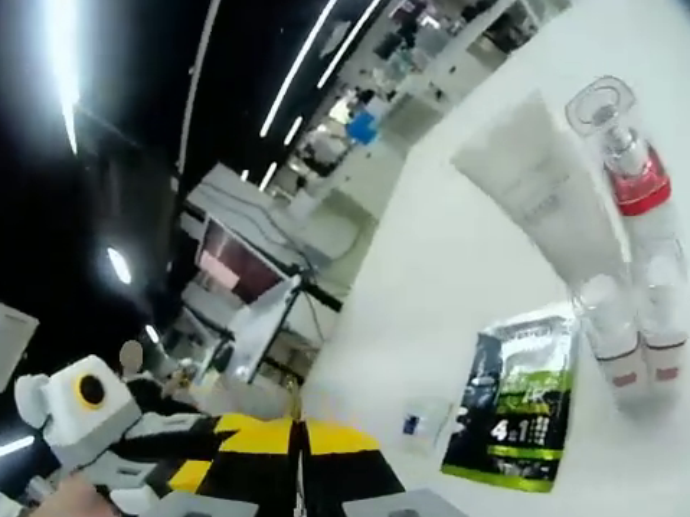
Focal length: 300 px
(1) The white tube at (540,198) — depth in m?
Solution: 0.123 meters.
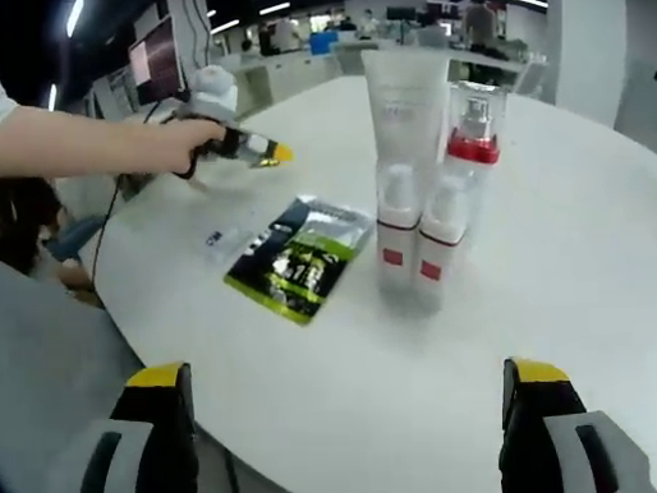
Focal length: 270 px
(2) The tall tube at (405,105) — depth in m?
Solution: 0.162 meters.
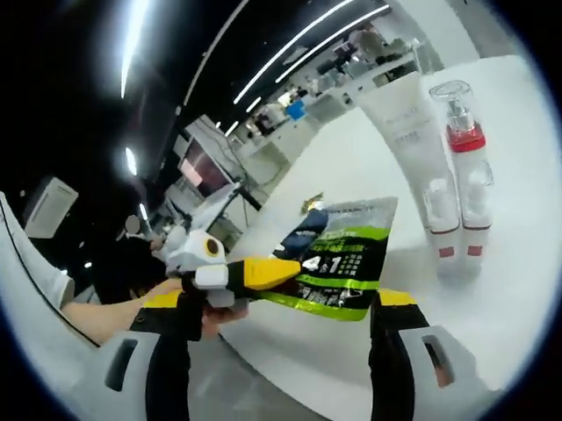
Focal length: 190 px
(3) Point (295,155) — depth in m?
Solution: 2.978 meters.
